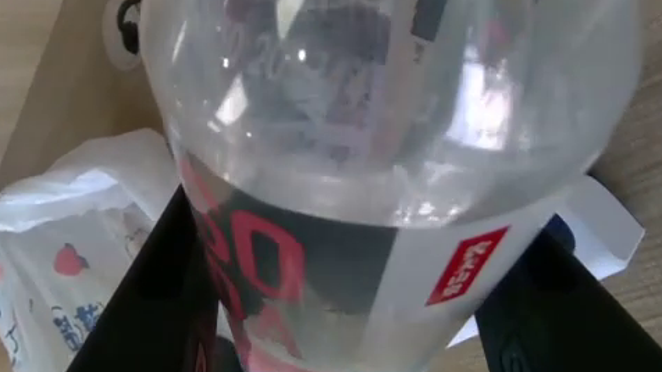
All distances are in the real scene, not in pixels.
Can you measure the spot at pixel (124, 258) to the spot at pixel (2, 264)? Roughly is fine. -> roughly 10 cm
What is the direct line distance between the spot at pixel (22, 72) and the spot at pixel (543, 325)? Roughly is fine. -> roughly 51 cm
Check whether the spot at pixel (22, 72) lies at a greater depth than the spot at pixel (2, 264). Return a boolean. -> true
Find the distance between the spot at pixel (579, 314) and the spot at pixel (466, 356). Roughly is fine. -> roughly 19 cm
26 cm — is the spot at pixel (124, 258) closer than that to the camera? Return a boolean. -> false
